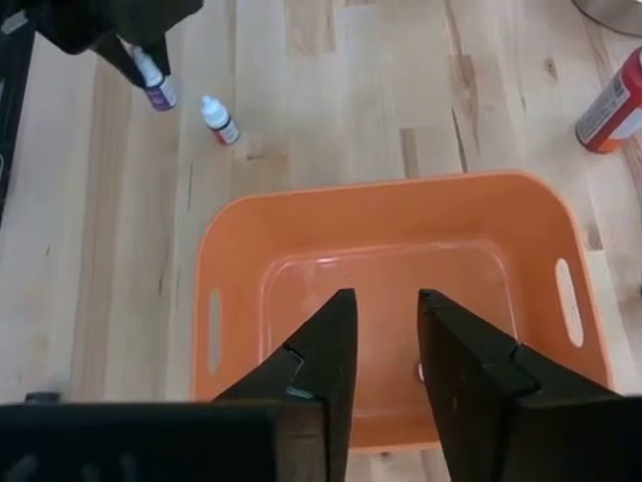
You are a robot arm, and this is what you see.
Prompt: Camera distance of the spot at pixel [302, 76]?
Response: 36.4 cm

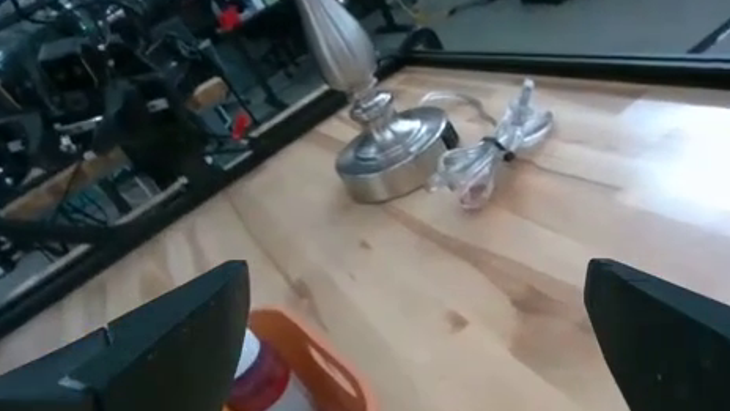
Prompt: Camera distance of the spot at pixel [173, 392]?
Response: 7.5 cm

